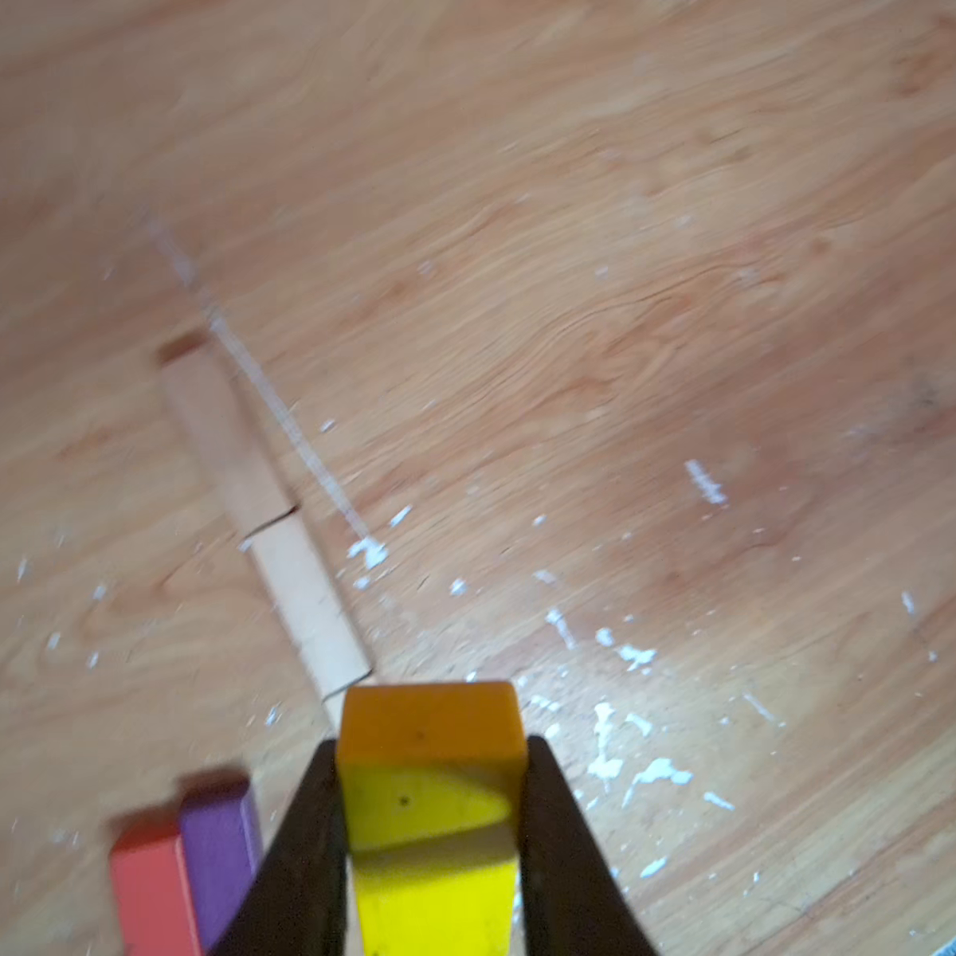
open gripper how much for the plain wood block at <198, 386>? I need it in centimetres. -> 2.8 centimetres, roughly.
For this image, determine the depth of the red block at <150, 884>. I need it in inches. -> The depth is 9.1 inches.
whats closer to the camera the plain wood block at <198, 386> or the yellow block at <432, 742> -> The yellow block is in front.
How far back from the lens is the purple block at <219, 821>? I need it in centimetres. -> The purple block at <219, 821> sits about 23.3 centimetres away.
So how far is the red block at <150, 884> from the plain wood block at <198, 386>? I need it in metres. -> It comes to 0.203 metres.
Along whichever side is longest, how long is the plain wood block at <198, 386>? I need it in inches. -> Somewhere around 3.2 inches.
